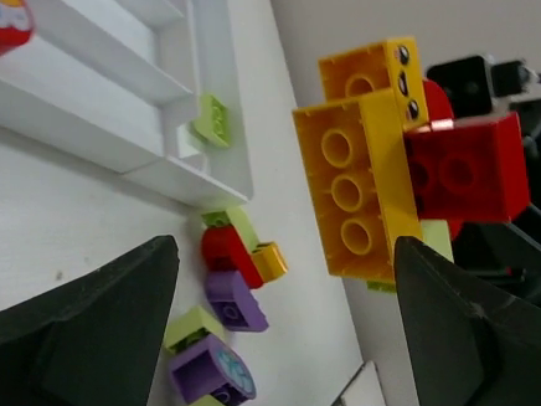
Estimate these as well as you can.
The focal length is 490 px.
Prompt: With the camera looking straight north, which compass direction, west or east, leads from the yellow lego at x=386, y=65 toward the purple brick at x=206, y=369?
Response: west

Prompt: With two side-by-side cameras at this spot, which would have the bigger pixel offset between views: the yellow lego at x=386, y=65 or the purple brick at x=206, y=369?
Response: the yellow lego

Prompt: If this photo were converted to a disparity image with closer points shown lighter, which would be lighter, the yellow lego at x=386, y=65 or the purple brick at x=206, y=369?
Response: the yellow lego

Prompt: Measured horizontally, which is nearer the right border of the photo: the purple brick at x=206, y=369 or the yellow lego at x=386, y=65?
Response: the yellow lego

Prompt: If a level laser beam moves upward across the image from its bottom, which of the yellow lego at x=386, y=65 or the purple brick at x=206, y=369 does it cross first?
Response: the purple brick

